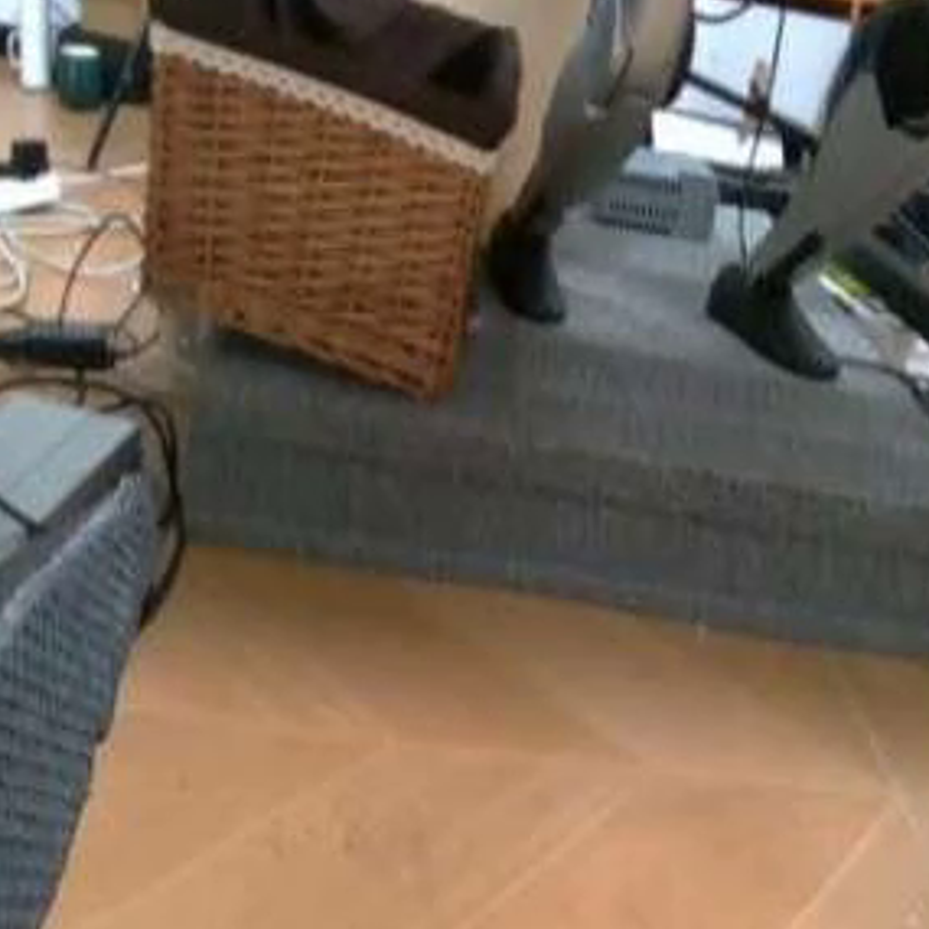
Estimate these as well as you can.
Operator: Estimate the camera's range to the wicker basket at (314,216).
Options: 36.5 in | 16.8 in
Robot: 36.5 in
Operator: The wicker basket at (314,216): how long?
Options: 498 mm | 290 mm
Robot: 290 mm
